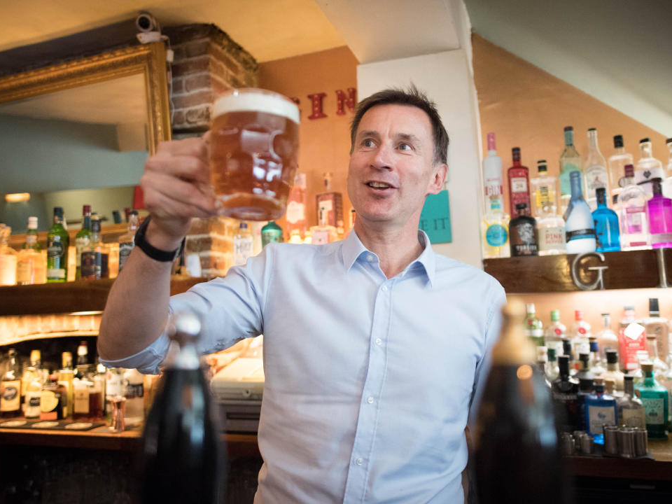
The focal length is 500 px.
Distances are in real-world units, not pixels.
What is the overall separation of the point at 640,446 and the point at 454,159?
1192 mm

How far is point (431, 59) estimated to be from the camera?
81.1 inches

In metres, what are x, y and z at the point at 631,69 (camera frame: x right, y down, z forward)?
(1.16, -0.71, 1.96)

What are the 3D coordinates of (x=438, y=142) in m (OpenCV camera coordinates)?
(0.25, -0.27, 1.23)

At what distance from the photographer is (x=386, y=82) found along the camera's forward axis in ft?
6.84

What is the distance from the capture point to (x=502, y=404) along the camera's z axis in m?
0.37

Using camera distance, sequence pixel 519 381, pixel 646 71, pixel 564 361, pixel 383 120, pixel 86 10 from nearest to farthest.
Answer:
pixel 519 381, pixel 383 120, pixel 564 361, pixel 646 71, pixel 86 10

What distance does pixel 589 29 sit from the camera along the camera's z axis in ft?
6.19

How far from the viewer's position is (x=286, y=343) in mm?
1059

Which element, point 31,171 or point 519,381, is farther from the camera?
point 31,171

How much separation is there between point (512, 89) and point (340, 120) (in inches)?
34.5

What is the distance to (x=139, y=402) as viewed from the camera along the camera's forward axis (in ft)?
7.90

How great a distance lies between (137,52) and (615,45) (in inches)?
86.3

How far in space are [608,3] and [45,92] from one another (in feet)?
9.03

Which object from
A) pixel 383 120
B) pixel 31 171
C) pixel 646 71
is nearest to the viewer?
pixel 383 120

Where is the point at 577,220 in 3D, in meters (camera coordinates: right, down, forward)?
(0.92, -0.12, 1.91)

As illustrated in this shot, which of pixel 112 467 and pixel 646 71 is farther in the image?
pixel 112 467

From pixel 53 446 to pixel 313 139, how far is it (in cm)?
209

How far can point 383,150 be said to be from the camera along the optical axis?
1.05 metres

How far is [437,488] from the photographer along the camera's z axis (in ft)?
3.10

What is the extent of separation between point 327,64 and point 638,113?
1.53 m

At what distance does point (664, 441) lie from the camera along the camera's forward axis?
176 cm

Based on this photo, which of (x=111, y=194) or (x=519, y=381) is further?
(x=111, y=194)
